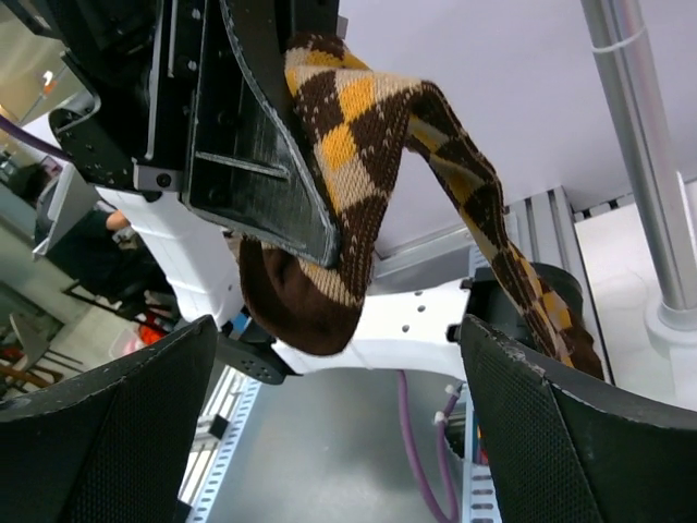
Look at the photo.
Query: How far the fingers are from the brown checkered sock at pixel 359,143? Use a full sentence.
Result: The brown checkered sock at pixel 359,143 is located 62 millimeters from the end effector's fingertips.
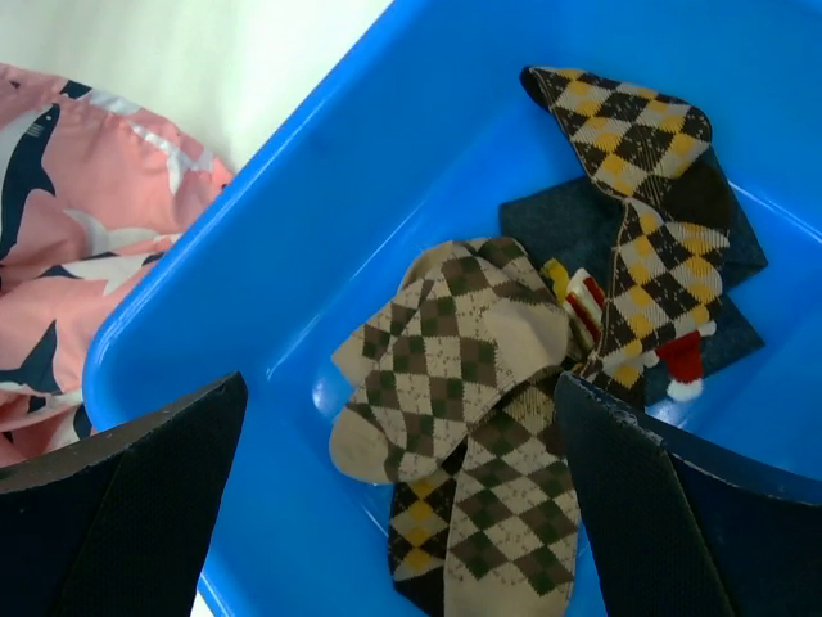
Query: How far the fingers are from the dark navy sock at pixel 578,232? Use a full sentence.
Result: The dark navy sock at pixel 578,232 is located 219 millimeters from the end effector's fingertips.
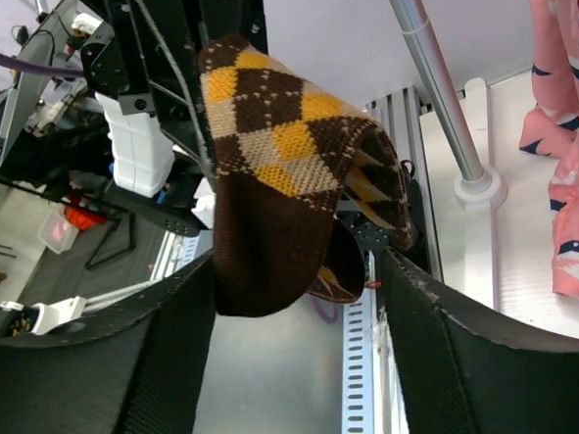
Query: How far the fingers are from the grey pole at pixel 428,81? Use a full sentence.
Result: The grey pole at pixel 428,81 is located 255 millimeters from the end effector's fingertips.
